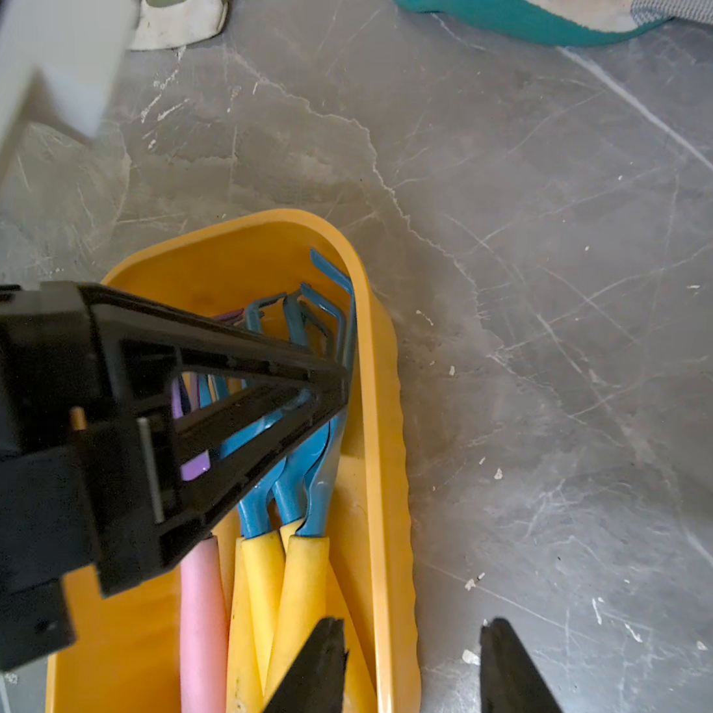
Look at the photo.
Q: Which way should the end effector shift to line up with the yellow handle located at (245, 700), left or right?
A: Left
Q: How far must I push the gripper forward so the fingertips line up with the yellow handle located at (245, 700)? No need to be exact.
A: About 0.06m
